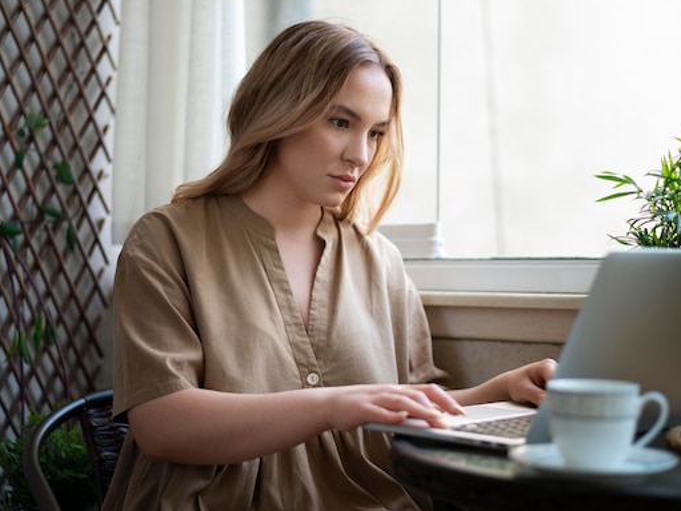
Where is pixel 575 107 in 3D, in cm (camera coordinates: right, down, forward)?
(50, -32, 219)

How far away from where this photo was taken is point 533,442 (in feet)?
3.31

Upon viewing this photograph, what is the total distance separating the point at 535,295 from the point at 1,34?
153cm

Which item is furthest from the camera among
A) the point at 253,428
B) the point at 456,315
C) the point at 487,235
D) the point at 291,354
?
the point at 487,235

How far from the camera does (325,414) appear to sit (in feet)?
4.20

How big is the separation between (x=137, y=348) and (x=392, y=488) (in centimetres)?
47

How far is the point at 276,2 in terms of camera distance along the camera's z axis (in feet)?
8.14

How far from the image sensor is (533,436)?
1.01 m

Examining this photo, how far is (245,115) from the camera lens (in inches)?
67.6

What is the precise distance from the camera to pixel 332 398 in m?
1.27

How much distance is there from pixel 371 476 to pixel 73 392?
127 cm

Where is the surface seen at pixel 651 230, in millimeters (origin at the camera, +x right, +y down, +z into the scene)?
(458, -37, 1504)

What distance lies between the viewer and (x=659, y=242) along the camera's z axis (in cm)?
146

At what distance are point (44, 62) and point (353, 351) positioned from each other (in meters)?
1.36

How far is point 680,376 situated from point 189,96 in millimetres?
1477

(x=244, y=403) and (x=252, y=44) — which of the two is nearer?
(x=244, y=403)

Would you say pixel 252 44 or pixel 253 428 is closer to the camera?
pixel 253 428

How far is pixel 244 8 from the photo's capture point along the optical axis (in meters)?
2.47

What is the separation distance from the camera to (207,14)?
232 centimetres

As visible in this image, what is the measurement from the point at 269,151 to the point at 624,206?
0.80 m

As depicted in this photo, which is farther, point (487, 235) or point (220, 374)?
point (487, 235)

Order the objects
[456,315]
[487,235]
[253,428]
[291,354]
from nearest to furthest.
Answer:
[253,428]
[291,354]
[456,315]
[487,235]

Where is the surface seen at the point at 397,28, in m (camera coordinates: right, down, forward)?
(0.13, -0.52, 2.37)
